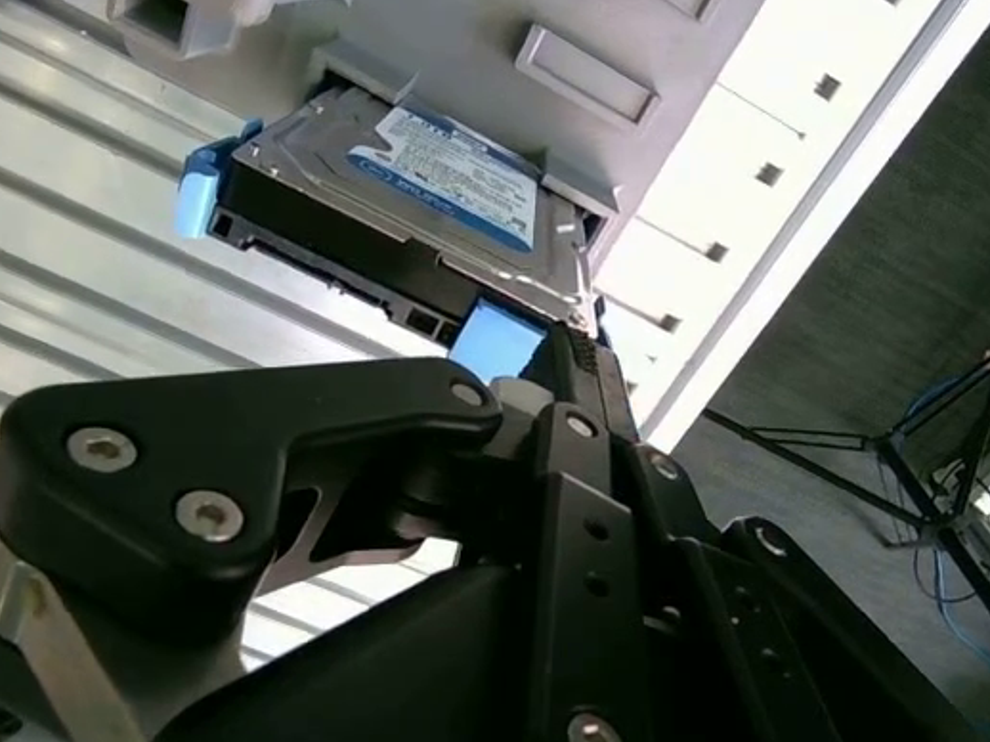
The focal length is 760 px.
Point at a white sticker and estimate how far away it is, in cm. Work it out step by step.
Position in the image: (448, 169)
Opposite edges: (377, 131), (533, 212)
Apparent size = √((533 - 377)² + (212 - 131)²) = 176 px
Actual size ≈ 5.6 cm
Depth = focal length × actual size / apparent size = 760 × 5.6 / 176 = 24.2 cm
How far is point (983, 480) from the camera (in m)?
1.226
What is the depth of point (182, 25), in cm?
27.2
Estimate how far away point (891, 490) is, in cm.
129.3
